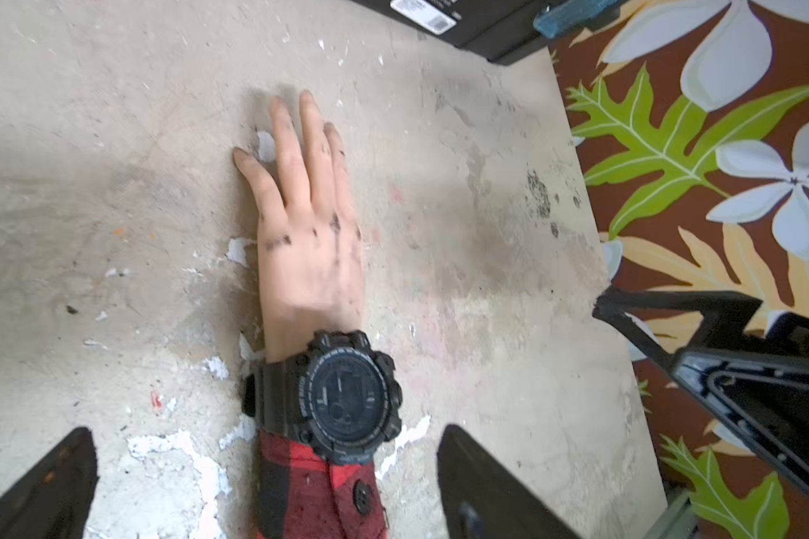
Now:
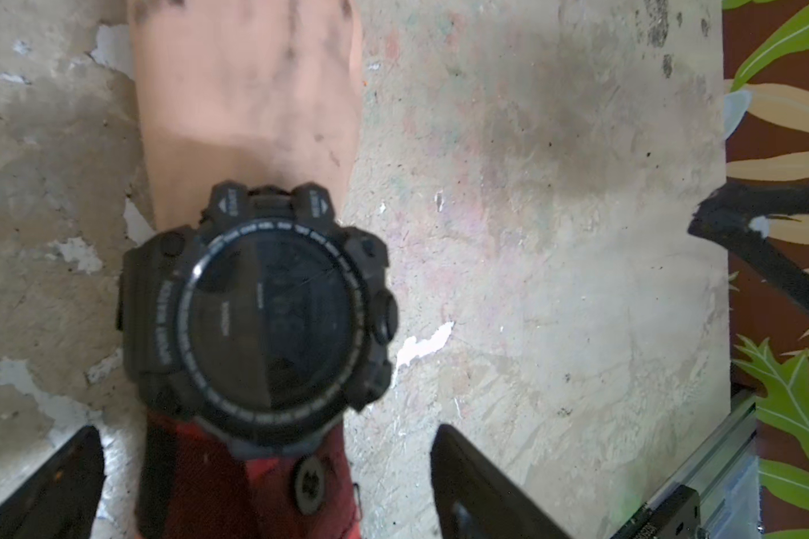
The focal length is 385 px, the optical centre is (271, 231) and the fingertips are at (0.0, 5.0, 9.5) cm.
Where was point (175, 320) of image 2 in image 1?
[306, 395]
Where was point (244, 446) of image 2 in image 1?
[340, 455]
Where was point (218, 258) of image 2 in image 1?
[322, 366]
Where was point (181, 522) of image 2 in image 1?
[294, 522]
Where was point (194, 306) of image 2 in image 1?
[313, 389]
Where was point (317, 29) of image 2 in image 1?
[347, 248]
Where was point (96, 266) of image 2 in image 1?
[225, 374]
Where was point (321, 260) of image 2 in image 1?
[365, 367]
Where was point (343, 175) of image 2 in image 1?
[363, 321]
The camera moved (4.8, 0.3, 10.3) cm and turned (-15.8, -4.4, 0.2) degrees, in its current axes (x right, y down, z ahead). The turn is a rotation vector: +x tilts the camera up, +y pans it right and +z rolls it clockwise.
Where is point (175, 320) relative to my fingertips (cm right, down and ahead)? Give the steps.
Match in image 1: (306, 395)
Lens distortion: small
Without the rotation = (306, 395) rotated by (15.8, 4.4, -0.2) degrees = (333, 281)
Disparity in x = 333 - 175 = 158 px
Pixels from centre = 333 - 271 = 62 px
Depth = (focal length * move right - pixels from centre * move ahead) / disparity = (385 * 4.8 - 62 * 10.3) / 158 = (1848 - 638.6) / 158 = 1209.4 / 158 = 7.7 cm
Right of the camera = (x - centre x) * depth / focal length = (175 - 271) * 7.7 / 385 = -1.9 cm
Down from the camera = (y - centre y) * depth / focal length = (320 - 231) * 7.7 / 385 = 1.8 cm
From the fingertips = (right, down, depth) - fingertips = (-1.9, 1.8, 7.7) - (0.0, 5.0, 9.5) = (-1.9, -3.2, -1.8) cm
Is that point where the fingertips would close? no
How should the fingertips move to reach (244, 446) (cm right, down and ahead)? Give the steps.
Match in image 1: (340, 455)
Lens distortion: small
Without the rotation = (340, 455) rotated by (15.8, 4.4, -0.2) degrees = (362, 332)
Disparity in x = 362 - 244 = 118 px
Pixels from centre = 362 - 271 = 91 px
Depth = (focal length * move right - pixels from centre * move ahead) / disparity = (385 * 4.8 - 91 * 10.3) / 118 = (1848 - 937.3) / 118 = 910.7 / 118 = 7.7 cm
Right of the camera: about -0.6 cm
Down from the camera: about 4.1 cm
From the fingertips = (right, down, depth) - fingertips = (-0.6, 4.1, 7.7) - (0.0, 5.0, 9.5) = (-0.6, -0.9, -1.8) cm
Is that point where the fingertips would close? maybe
